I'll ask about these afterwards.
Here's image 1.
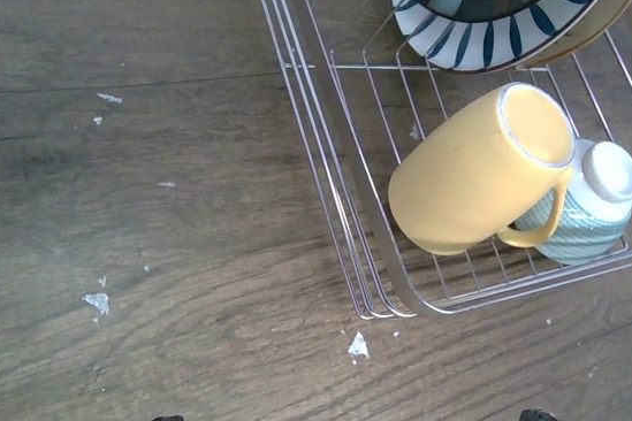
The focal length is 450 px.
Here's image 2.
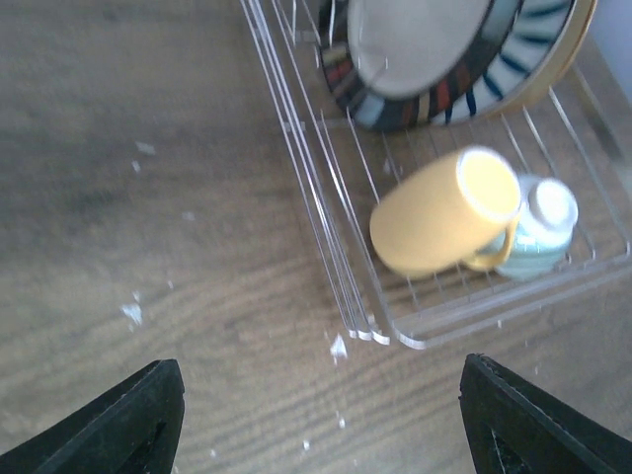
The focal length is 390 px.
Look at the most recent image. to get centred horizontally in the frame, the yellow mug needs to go left.
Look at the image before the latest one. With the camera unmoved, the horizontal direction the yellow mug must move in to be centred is left.
